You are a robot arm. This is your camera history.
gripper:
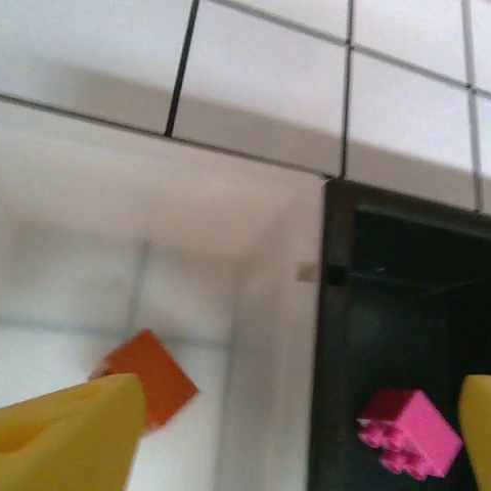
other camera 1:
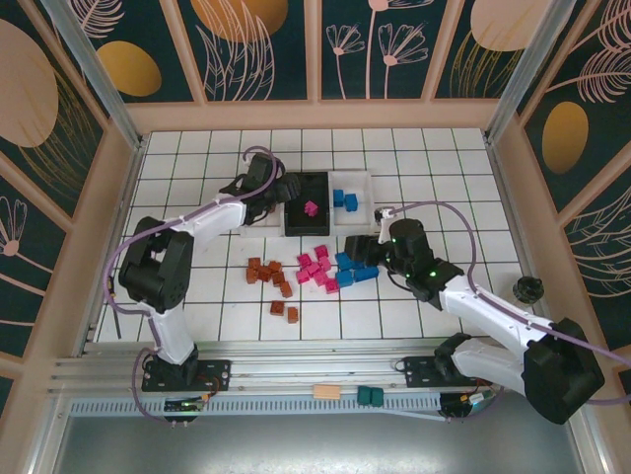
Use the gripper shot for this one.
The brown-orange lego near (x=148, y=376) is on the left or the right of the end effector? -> left
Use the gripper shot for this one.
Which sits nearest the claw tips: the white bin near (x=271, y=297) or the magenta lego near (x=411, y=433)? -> the white bin
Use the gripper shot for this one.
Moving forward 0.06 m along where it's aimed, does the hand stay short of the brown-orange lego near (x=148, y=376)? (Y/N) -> N
